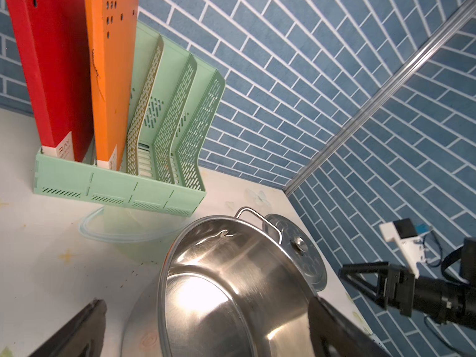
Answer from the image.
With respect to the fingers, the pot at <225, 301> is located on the right.
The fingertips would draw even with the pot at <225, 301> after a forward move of 0.220 meters.
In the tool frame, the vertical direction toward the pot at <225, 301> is down.
